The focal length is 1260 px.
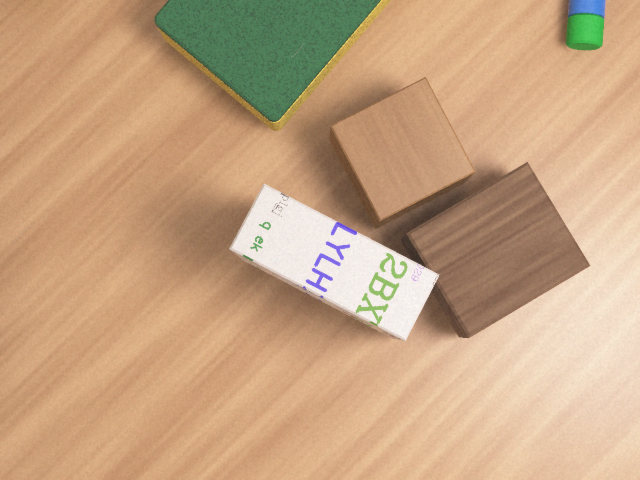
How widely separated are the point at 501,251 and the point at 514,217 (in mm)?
15

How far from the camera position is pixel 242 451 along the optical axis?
1.807 feet

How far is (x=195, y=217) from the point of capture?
55.8 centimetres

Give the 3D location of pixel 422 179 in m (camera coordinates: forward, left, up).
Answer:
(0.514, -0.042, 0.025)

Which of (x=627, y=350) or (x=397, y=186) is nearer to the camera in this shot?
(x=397, y=186)

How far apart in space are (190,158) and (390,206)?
0.10 meters

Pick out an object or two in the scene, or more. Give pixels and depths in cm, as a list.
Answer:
- box [333, 263]: 47.1 cm

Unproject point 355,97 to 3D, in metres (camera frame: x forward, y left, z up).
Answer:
(0.561, -0.016, 0.064)

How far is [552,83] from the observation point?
561 mm

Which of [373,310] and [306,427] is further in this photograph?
[306,427]

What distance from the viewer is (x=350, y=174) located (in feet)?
1.77

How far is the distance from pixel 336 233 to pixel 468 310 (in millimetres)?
76

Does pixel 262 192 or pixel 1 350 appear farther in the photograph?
pixel 1 350

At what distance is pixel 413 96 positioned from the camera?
51.6 cm

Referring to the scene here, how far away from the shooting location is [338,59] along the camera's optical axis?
0.56 m

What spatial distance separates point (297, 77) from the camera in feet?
1.74

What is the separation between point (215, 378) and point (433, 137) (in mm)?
144

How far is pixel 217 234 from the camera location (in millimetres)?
557
